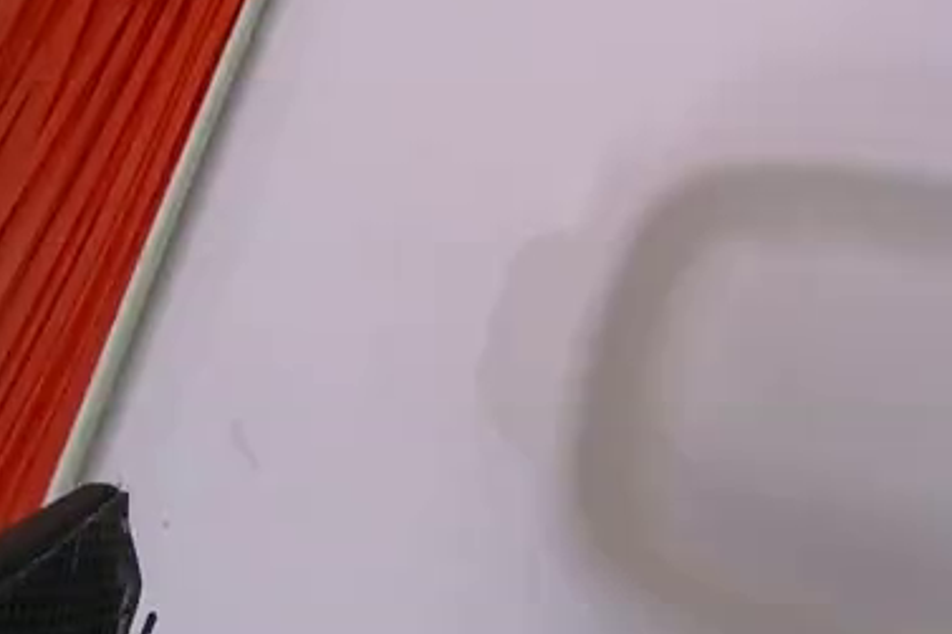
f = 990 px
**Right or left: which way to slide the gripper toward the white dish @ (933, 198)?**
right

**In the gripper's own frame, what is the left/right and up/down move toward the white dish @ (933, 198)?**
right by 9.4 centimetres, down by 6.2 centimetres

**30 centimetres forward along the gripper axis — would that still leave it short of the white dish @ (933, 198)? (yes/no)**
no

